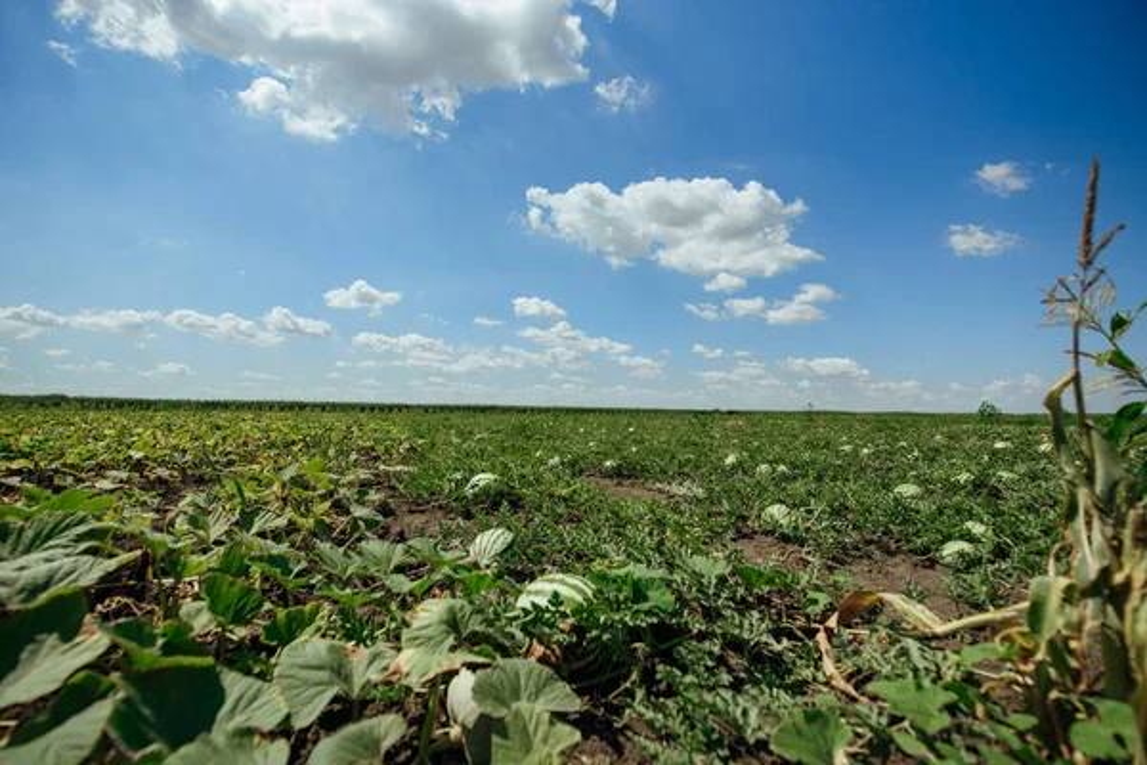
Q: For this image, determine the depth of the striped watermelon at column 557, row 586.
A: Approximately 204 cm.
Q: How far is the broad green leaf at column 167, row 706 from where the picture was taken?
A: Approximately 132 cm.
Q: Which is further off, the spot at column 532, row 641 or the spot at column 1094, row 486?
A: The spot at column 532, row 641.
Q: In this photo, does the spot at column 1107, row 467 lie less than 80 cm from the point the shot was taken from?
A: No.
Q: How far is the striped watermelon at column 557, row 586 to the broad green leaf at column 167, row 706?
A: Approximately 108 cm.
